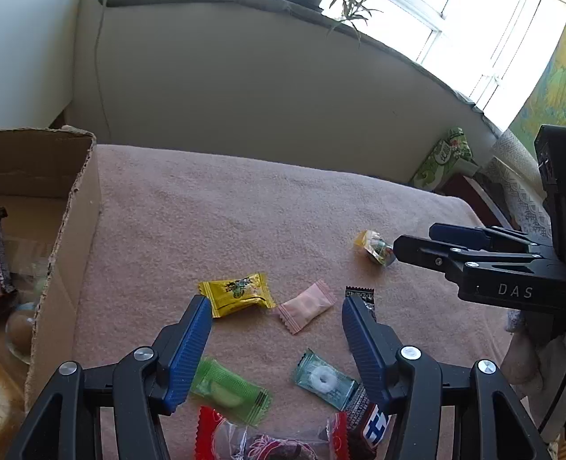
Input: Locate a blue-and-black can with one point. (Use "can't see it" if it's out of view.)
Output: can't see it
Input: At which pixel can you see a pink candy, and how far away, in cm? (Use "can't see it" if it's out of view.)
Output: x=305, y=307, 18.8 cm
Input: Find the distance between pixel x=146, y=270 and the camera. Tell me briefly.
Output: About 16.5 cm.
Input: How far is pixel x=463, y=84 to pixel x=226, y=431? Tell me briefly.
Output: About 225.8 cm, straight-line.
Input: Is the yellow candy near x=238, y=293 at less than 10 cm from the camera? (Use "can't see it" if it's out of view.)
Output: No
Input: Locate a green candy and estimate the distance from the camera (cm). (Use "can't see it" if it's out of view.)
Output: x=229, y=389, 13.1 cm
